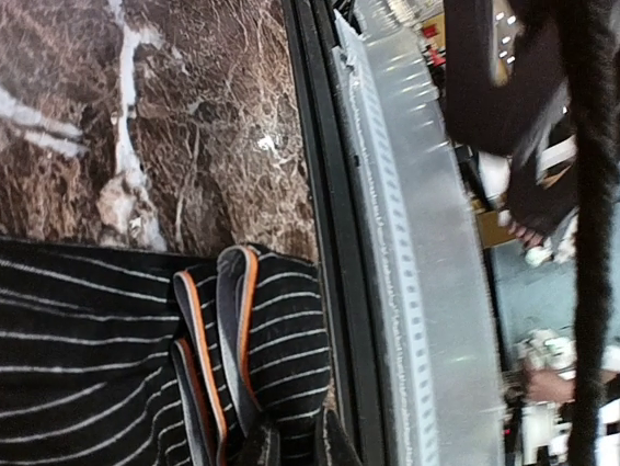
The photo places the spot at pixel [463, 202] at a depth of twenty-four inches.
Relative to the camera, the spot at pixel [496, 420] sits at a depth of nineteen inches.
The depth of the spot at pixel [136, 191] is four inches.
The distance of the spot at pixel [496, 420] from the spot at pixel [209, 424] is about twenty-three inches.
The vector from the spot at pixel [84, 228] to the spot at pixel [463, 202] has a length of twenty-four inches.
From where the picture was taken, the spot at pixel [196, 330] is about three inches away.
